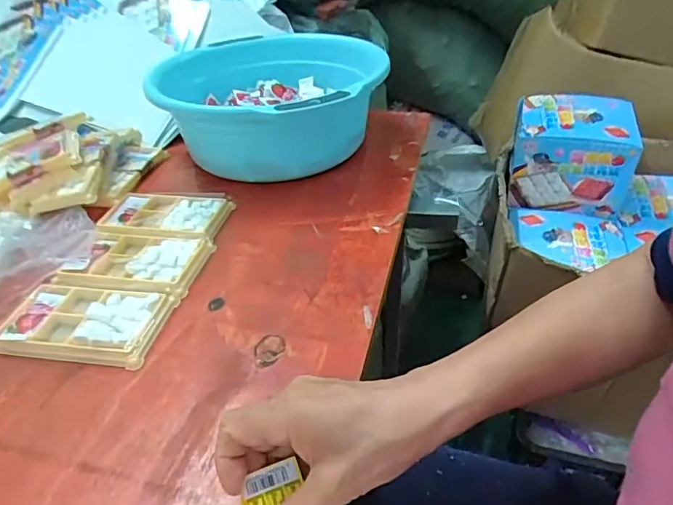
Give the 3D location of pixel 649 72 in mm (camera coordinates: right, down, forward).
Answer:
(565, -325, 896)

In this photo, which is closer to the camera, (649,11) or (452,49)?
(649,11)

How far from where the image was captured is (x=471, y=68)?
1286 mm

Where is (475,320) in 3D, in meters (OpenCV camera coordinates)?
(0.387, 0.189, 1.382)

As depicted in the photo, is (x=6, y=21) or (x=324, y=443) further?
(x=6, y=21)

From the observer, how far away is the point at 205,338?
41.3cm

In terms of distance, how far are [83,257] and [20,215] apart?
130mm

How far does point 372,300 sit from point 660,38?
0.806 meters

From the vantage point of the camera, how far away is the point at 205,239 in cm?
49.9

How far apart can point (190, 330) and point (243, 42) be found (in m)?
0.464

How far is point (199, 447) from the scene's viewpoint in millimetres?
331

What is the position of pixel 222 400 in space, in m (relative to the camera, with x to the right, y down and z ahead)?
(-0.084, 0.108, 0.363)

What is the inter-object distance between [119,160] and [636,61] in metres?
0.887

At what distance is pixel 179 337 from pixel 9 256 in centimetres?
19.6

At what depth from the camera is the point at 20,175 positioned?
535 mm

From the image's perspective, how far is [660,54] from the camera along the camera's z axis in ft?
2.897

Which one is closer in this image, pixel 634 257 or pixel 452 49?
pixel 634 257

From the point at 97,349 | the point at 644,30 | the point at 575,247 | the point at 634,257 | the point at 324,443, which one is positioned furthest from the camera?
the point at 644,30

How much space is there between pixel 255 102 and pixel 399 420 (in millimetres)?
569

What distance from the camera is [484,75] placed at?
129.8 cm

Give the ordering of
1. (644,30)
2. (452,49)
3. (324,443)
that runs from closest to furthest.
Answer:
1. (324,443)
2. (644,30)
3. (452,49)

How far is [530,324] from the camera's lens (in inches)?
12.60

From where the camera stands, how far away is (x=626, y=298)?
0.331 metres
